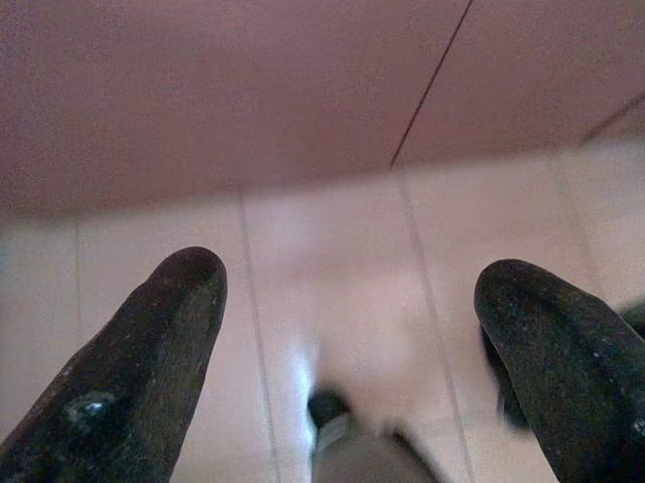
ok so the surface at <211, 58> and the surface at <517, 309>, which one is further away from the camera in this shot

That would be the surface at <211, 58>.

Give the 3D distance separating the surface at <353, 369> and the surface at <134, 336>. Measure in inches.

About 25.2 inches.

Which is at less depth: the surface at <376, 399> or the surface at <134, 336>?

Looks like the surface at <134, 336>.

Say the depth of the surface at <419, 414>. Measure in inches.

Approximately 25.6 inches.

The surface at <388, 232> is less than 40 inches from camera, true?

yep

